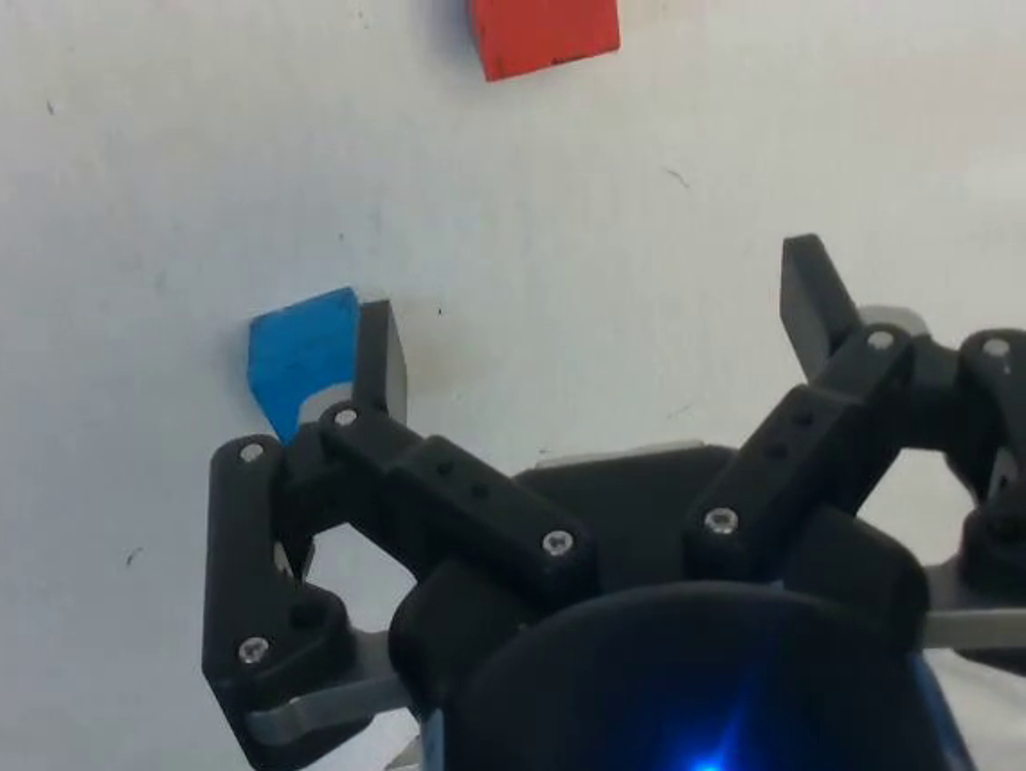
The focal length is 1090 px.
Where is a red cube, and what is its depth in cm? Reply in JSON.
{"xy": [544, 35], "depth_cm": 38.3}
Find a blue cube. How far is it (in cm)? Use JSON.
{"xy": [301, 352], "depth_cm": 46.5}
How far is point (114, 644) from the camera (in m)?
0.628
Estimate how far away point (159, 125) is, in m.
0.438
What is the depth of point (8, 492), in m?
0.549
